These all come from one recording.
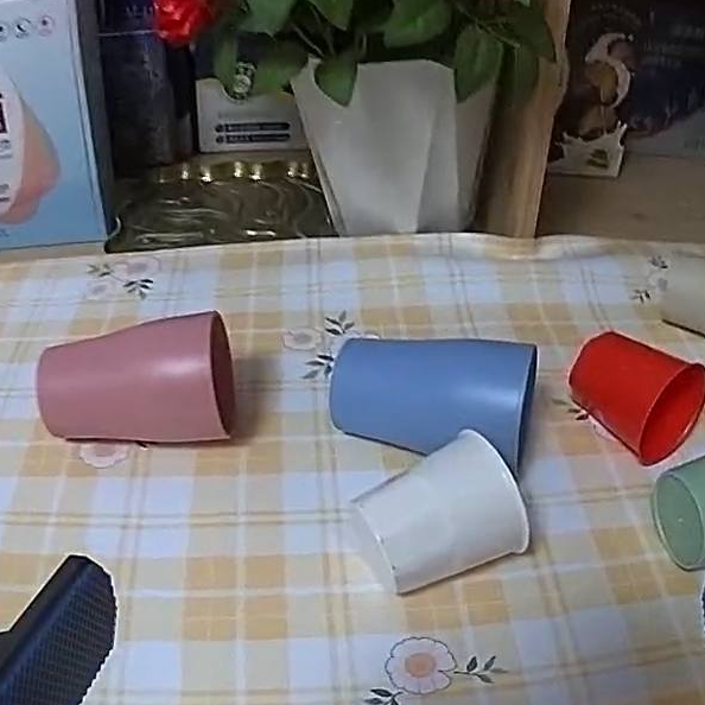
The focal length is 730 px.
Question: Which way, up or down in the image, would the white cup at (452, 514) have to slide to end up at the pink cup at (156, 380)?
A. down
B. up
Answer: B

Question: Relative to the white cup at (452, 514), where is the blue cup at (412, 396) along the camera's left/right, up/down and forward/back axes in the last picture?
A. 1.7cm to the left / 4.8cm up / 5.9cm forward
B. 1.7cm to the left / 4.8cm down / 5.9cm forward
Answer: A

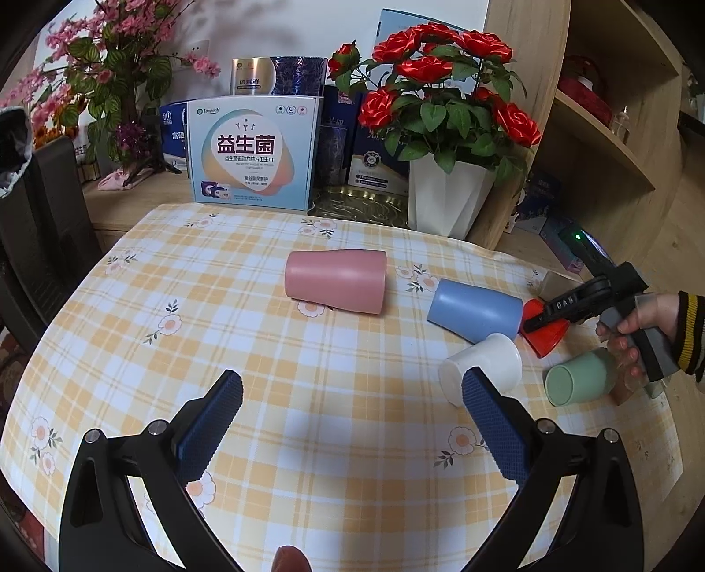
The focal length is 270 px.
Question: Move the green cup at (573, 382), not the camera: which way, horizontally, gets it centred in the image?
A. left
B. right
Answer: A

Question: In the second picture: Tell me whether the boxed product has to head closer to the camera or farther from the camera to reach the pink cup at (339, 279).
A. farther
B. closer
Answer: B

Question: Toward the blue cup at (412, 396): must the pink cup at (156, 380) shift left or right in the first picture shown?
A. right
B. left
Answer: A

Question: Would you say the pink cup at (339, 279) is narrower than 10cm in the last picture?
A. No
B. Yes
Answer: B

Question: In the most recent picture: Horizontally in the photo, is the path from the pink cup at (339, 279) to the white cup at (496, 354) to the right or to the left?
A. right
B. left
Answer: A

